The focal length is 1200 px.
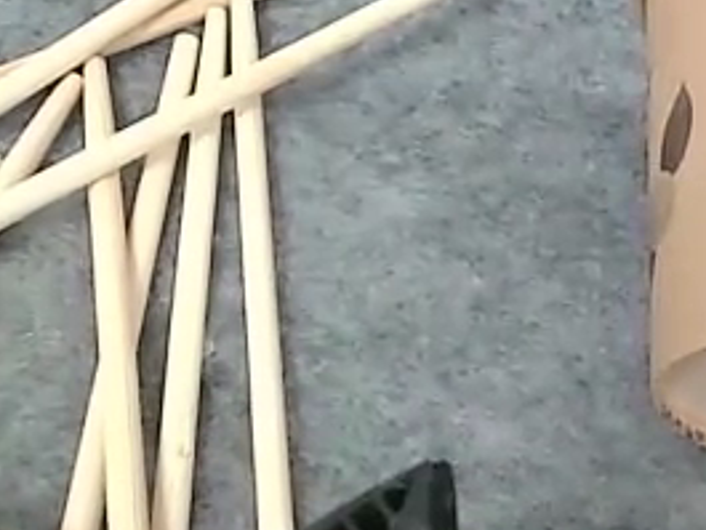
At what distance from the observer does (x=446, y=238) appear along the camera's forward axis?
22.0cm

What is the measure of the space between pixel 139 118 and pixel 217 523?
0.085 m

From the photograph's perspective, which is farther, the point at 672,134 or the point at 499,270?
the point at 499,270

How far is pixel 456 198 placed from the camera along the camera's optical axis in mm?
225

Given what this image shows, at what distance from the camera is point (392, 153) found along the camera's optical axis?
0.756ft

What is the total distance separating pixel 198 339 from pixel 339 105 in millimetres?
58

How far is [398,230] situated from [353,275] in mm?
13

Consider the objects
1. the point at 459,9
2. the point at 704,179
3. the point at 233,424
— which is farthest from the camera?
the point at 459,9

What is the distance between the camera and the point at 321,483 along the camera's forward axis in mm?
196

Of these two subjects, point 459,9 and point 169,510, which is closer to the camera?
point 169,510

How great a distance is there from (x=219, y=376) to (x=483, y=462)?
0.046 m

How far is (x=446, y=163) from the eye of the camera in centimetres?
22.9

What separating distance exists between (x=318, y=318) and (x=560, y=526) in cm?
5.6

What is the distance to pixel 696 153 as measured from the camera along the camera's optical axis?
0.174 m

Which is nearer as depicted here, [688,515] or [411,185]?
[688,515]

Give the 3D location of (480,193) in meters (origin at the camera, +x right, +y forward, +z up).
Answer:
(0.024, 0.225, 0.014)

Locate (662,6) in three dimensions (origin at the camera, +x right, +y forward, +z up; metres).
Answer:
(0.050, 0.193, 0.043)

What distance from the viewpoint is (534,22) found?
247mm

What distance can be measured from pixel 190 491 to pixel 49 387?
0.031m

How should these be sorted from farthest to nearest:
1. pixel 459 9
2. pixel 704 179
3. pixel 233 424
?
1. pixel 459 9
2. pixel 233 424
3. pixel 704 179

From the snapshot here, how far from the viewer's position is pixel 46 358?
0.210 m

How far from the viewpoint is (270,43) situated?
0.247 meters

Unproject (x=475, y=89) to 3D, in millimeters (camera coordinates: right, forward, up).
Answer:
(24, 238, 35)
